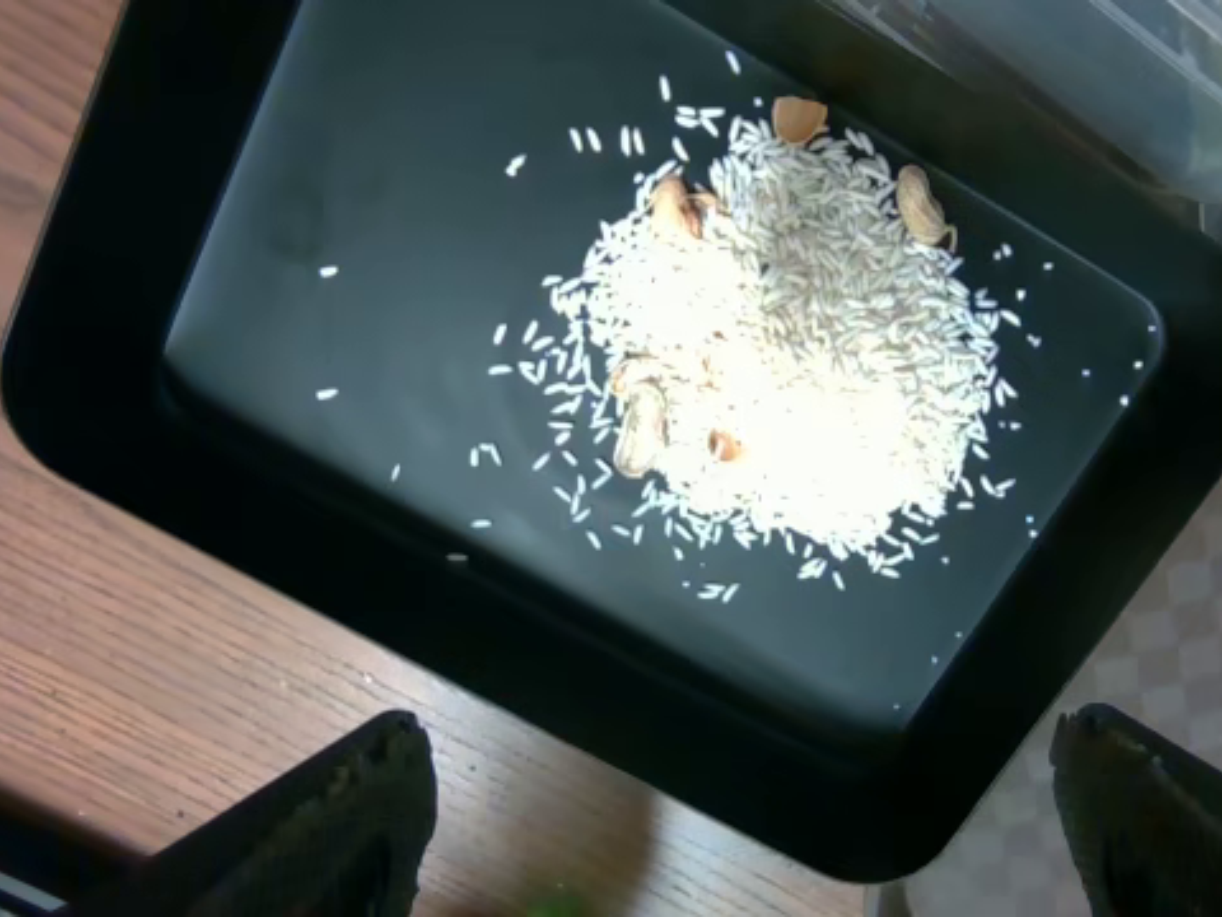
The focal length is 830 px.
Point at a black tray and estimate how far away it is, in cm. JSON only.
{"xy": [823, 709], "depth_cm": 25.5}
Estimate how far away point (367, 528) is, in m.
0.244
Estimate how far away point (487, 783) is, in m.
0.265
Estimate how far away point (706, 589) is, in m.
0.247
